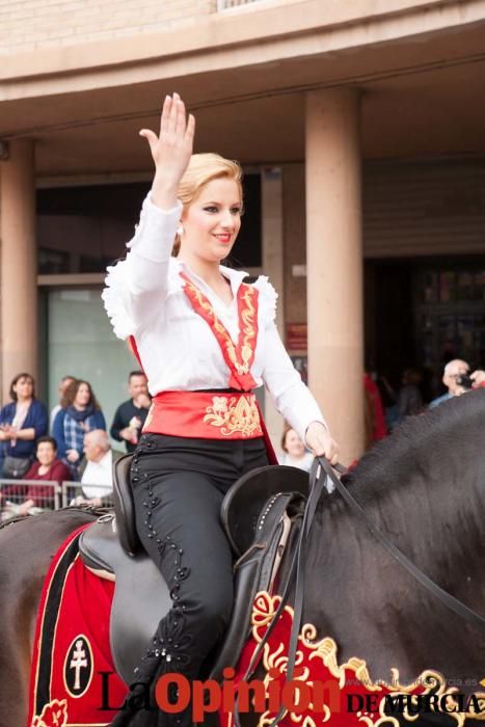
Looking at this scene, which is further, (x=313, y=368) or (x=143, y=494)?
(x=313, y=368)

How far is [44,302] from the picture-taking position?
1531cm

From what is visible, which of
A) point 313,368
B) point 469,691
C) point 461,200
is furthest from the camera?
point 461,200

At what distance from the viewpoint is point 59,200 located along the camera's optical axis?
15.0 metres

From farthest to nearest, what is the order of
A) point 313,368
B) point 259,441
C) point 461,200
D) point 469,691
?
point 461,200
point 313,368
point 259,441
point 469,691

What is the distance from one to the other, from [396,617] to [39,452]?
22.7ft

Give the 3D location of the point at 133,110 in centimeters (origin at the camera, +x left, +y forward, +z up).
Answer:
(119, 1069, 276)

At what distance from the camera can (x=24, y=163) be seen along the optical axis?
40.5ft

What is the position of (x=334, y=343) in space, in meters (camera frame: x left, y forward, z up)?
(-0.92, 9.72, 0.20)

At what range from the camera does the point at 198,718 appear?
2.99 m

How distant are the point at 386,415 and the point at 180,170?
412 inches

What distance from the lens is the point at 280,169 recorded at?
1362 cm

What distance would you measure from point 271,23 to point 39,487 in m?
4.69

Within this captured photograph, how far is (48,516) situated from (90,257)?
36.5 feet

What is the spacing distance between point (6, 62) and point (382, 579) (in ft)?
28.4

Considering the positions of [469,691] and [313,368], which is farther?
[313,368]

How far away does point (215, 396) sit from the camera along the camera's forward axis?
3281 mm

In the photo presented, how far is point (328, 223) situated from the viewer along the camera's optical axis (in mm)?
9727

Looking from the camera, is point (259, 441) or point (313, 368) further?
point (313, 368)

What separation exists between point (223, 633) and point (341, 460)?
6.67 m

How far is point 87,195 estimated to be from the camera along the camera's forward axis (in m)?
14.8

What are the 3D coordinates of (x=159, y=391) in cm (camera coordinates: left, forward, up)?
(28, 329, -9)

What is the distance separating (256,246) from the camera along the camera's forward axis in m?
13.8
